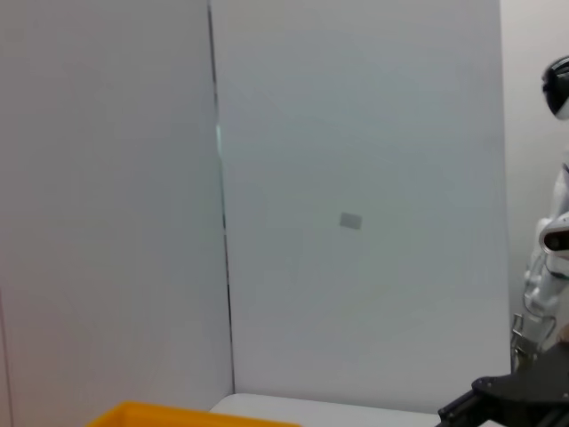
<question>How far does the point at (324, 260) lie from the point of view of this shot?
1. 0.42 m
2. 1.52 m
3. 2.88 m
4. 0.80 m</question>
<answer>4</answer>
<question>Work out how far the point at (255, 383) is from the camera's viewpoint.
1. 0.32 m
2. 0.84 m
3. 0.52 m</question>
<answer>2</answer>
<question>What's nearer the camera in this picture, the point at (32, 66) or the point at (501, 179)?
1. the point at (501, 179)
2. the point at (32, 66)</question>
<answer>2</answer>
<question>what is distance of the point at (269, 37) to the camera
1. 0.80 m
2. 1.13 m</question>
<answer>1</answer>
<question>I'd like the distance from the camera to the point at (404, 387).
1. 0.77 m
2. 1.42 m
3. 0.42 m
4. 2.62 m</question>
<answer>1</answer>
